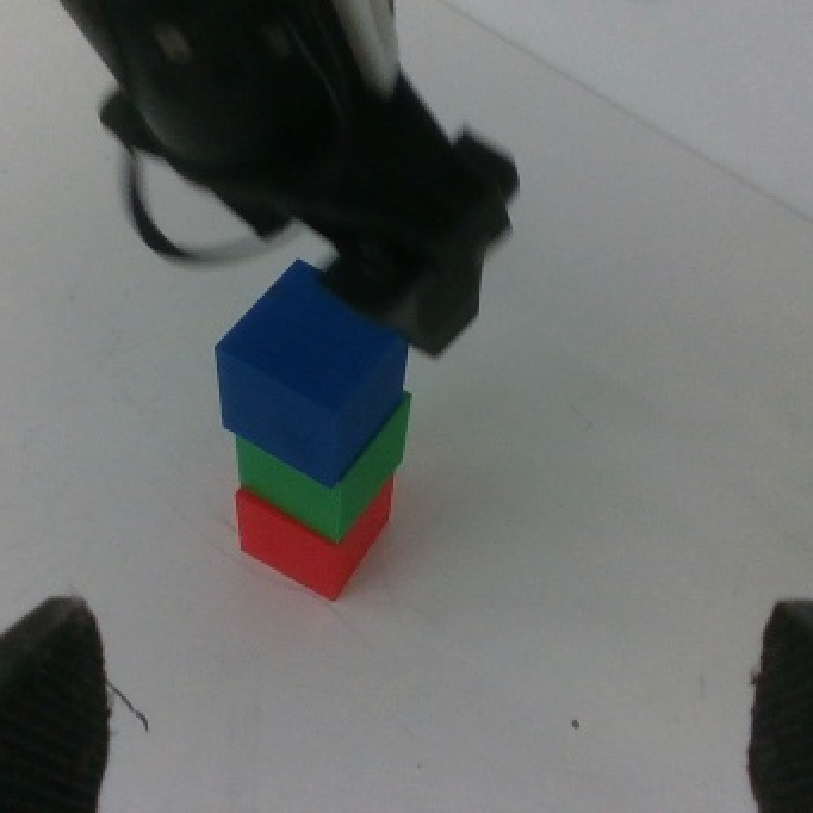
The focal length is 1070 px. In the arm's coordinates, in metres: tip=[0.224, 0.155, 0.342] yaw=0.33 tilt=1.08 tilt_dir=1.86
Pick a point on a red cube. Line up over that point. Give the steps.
Red cube: pixel (311, 540)
Spot straight below the gripper: below the picture
Gap right in the picture ≈ -0.016 m
Gap up in the picture ≈ 0.194 m
Picture right, in the arm's axes = (cos(yaw), sin(yaw)) = (cos(0.33), sin(0.33)) = (0.946, 0.324)
Picture up, in the arm's axes = (-sin(yaw), cos(yaw)) = (-0.324, 0.946)
Move = gap right * picture right + gap up * picture up = -0.016 * (0.946, 0.324) + 0.194 * (-0.324, 0.946) = (-0.078, 0.178) m
Goal = tip + move = (0.224, 0.155) + (-0.078, 0.178) = (0.146, 0.333) m
Distance to move = sqrt((-0.078)^2 + 0.178^2) = 0.194 m
Lined up before moving (within 0.02 m)? 0.194 >= 0.02, so no
